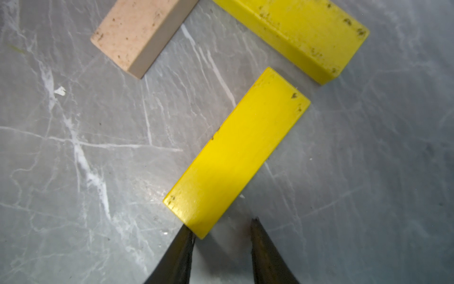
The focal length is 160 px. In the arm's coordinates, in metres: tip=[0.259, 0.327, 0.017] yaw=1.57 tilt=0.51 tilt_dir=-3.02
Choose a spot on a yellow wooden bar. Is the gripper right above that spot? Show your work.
Yellow wooden bar: at (273, 104)
Going straight down, the gripper lands at: (223, 224)
Gap right in the picture ≈ 0.027 m
Gap up in the picture ≈ 0.067 m
Picture right, in the arm's axes = (cos(yaw), sin(yaw)) = (cos(1.57), sin(1.57)) = (0.001, 1.000)
Picture up, in the arm's axes = (-sin(yaw), cos(yaw)) = (-1.000, 0.001)
Move = gap right × picture right + gap up × picture up = 0.027 × (0.001, 1.000) + 0.067 × (-1.000, 0.001) = (-0.067, 0.027) m
Target = tip + move = (0.259, 0.327) + (-0.067, 0.027) = (0.192, 0.354) m
Length of the move = √((-0.067)² + 0.027²) = 0.072 m
Lined up (within 0.02 m)? 0.072 ≥ 0.02, so no
